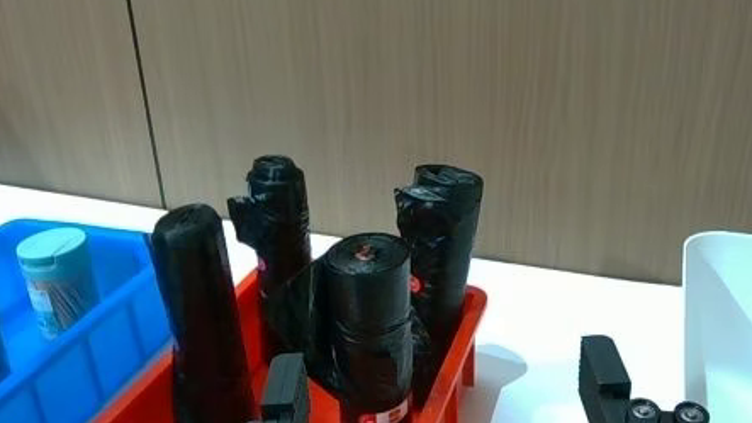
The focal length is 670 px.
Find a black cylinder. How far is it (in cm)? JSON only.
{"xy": [214, 400], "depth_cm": 39.3}
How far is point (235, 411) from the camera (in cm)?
40.5
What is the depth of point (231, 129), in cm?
69.7
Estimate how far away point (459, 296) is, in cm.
44.3
